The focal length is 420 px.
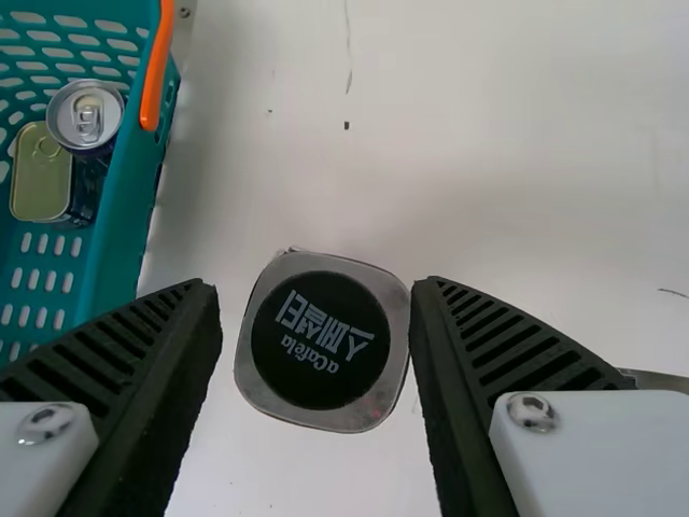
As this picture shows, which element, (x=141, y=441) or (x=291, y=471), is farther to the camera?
(x=291, y=471)

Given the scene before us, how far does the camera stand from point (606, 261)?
0.295 meters

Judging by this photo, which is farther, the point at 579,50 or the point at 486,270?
the point at 579,50

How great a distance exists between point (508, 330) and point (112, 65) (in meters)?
0.415

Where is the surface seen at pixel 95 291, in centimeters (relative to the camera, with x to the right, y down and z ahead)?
(-13.0, 2.1, 21.7)

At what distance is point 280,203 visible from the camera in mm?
299

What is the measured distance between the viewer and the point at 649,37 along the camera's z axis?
0.336 metres

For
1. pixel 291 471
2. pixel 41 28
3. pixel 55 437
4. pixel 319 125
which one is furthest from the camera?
pixel 41 28

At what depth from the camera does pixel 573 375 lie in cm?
7.9

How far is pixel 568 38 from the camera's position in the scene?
0.334 m

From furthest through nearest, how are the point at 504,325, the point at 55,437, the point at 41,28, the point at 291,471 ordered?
the point at 41,28 → the point at 291,471 → the point at 504,325 → the point at 55,437

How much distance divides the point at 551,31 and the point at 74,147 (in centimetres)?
37.3

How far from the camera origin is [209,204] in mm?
298

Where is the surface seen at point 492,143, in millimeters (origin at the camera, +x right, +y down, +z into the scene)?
(111, -81, 313)

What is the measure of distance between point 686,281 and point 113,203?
37.5cm

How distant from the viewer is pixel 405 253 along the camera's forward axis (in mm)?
293

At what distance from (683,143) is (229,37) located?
1.175 ft

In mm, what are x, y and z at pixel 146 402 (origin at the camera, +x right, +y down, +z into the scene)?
(-37, 28, 78)

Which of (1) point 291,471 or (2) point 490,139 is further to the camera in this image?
(2) point 490,139

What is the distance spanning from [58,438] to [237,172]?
25.9cm

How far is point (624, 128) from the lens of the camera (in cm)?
31.8

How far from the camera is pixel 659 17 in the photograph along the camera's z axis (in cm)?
34.0

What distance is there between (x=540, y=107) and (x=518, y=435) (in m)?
0.319
